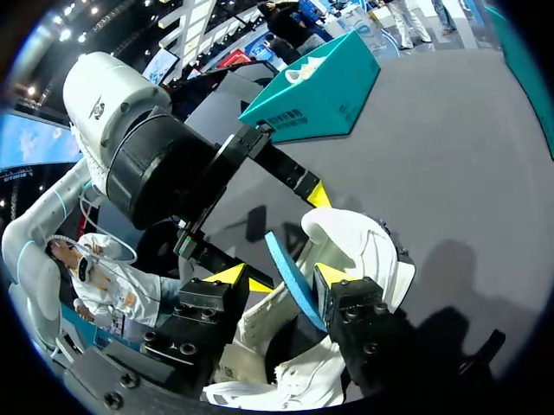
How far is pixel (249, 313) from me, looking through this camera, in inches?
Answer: 5.1 inches
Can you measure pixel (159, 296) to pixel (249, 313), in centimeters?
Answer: 116.5 centimeters
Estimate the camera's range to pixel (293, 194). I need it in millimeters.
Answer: 367 millimeters
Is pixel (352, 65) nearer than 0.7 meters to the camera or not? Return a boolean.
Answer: true
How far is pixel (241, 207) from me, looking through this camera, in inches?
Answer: 20.2 inches
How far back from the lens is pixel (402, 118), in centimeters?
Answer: 25.0 centimeters
